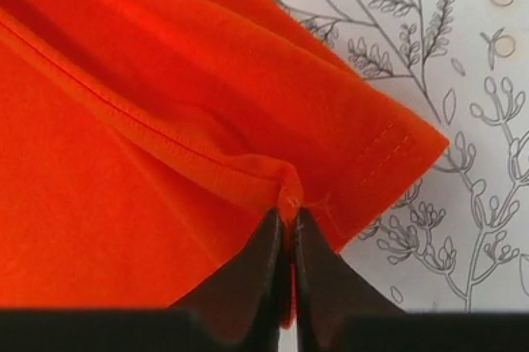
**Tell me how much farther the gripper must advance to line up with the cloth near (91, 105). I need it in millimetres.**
Approx. 50 mm.

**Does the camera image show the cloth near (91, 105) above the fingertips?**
Yes.

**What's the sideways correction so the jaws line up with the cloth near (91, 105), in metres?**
Left 0.070 m.

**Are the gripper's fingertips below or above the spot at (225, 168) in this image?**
Below.

